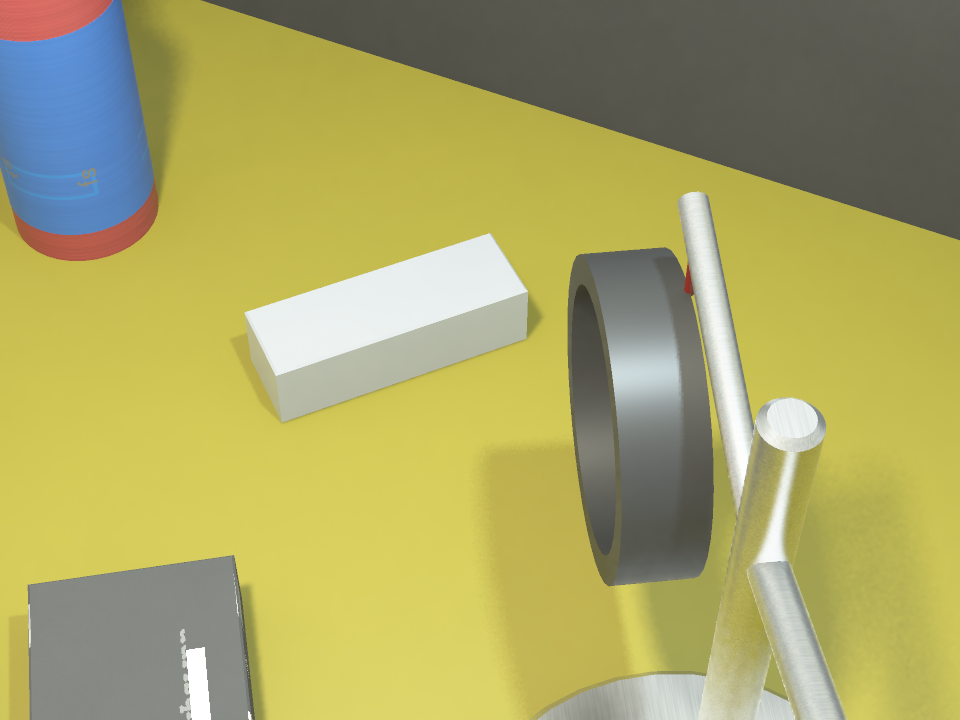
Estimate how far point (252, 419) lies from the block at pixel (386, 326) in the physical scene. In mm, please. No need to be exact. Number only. 61
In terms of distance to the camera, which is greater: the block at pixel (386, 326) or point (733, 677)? block at pixel (386, 326)
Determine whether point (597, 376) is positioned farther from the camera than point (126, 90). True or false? False
